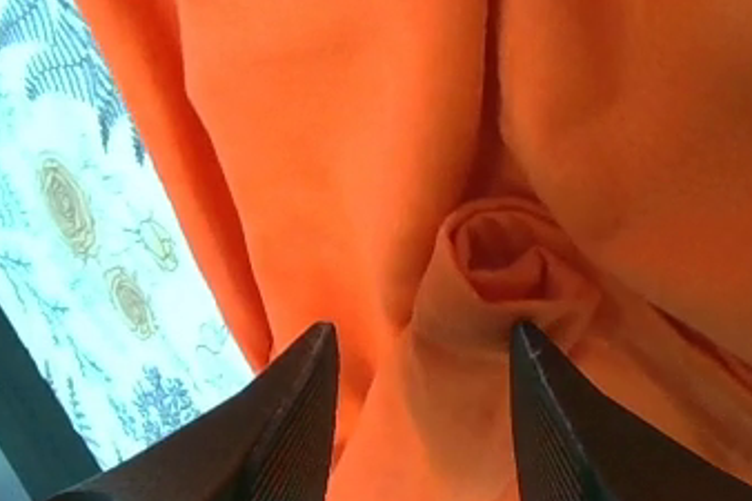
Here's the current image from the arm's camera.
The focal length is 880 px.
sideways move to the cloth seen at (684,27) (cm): right by 3.5
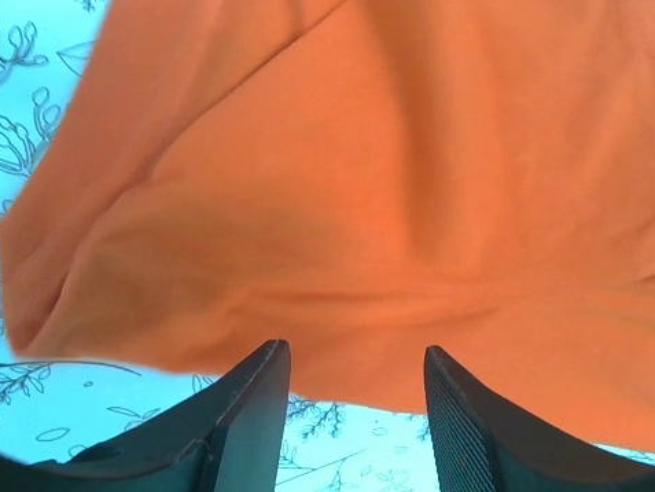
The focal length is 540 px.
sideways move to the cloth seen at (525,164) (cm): right by 6.4
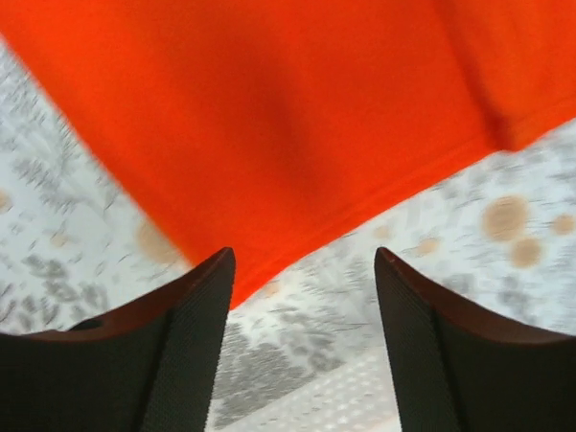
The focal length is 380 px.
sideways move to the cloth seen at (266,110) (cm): left by 2.7
